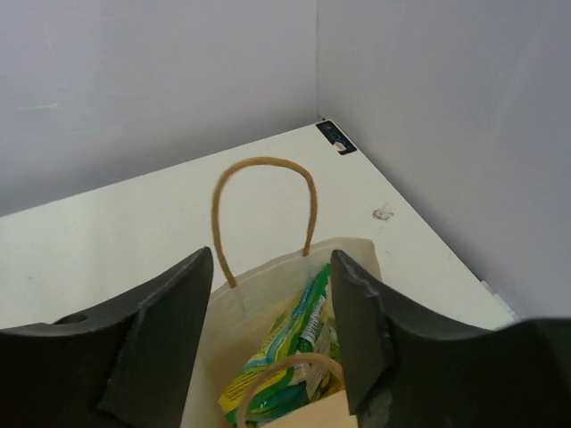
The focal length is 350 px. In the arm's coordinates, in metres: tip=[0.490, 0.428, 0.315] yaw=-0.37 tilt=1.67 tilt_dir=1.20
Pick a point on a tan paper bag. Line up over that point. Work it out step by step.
Tan paper bag: pixel (243, 311)
Where the gripper would land: (282, 360)
Offset right in the picture ≈ -0.028 m
Offset up in the picture ≈ 0.033 m
Picture right, in the arm's axes = (cos(yaw), sin(yaw)) = (cos(-0.37), sin(-0.37)) = (0.932, -0.362)
Picture up, in the arm's axes = (-sin(yaw), cos(yaw)) = (0.362, 0.932)
Move = offset right * picture right + offset up * picture up = -0.028 * (0.932, -0.362) + 0.033 * (0.362, 0.932) = (-0.014, 0.041) m
Target = tip + move = (0.490, 0.428) + (-0.014, 0.041) = (0.476, 0.469) m
Length of the move = sqrt((-0.014)^2 + 0.041^2) = 0.043 m
Lined up before the move (within 0.02 m)? 0.043 >= 0.02, so no
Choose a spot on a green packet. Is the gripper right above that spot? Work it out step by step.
Green packet: pixel (298, 325)
Where the gripper would land: (282, 360)
Offset right in the picture ≈ 0.011 m
Offset up in the picture ≈ 0.025 m
Picture right, in the arm's axes = (cos(yaw), sin(yaw)) = (cos(-0.37), sin(-0.37)) = (0.932, -0.362)
Picture up, in the arm's axes = (-sin(yaw), cos(yaw)) = (0.362, 0.932)
Move = offset right * picture right + offset up * picture up = 0.011 * (0.932, -0.362) + 0.025 * (0.362, 0.932) = (0.019, 0.019) m
Target = tip + move = (0.490, 0.428) + (0.019, 0.019) = (0.509, 0.447) m
Length of the move = sqrt(0.019^2 + 0.019^2) = 0.027 m
Lined up (within 0.02 m)? 0.027 >= 0.02, so no
